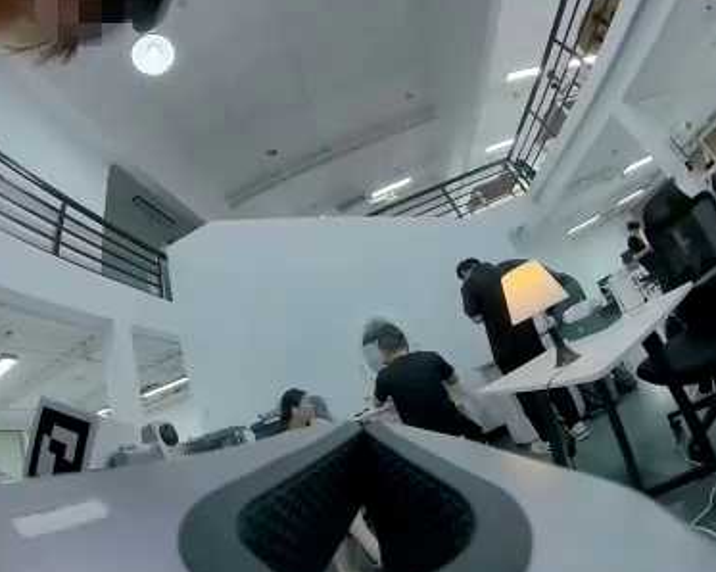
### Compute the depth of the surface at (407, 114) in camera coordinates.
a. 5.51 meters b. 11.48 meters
a. 5.51 meters

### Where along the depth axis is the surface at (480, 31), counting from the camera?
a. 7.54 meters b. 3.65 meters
b. 3.65 meters

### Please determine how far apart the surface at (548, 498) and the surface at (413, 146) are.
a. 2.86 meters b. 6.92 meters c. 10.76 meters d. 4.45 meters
b. 6.92 meters

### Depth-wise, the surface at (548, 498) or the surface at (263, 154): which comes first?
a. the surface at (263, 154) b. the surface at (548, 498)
b. the surface at (548, 498)

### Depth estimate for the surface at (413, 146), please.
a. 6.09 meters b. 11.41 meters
a. 6.09 meters

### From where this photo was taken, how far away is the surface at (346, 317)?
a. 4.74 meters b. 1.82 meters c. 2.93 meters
c. 2.93 meters

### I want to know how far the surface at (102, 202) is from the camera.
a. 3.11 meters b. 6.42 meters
a. 3.11 meters

